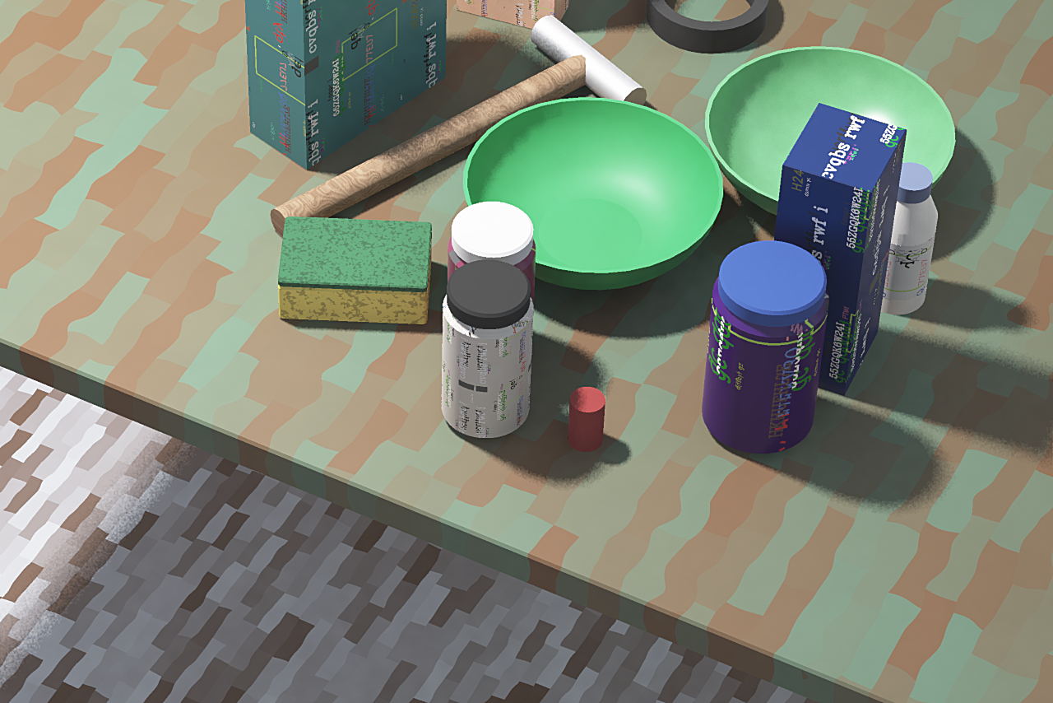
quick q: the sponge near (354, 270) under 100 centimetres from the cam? no
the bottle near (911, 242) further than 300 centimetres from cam no
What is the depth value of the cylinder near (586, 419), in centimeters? Its depth is about 232 centimetres.
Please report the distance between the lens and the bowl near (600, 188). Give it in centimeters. The camera is 253 centimetres from the bowl near (600, 188).
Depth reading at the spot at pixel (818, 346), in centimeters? It's about 229 centimetres away.
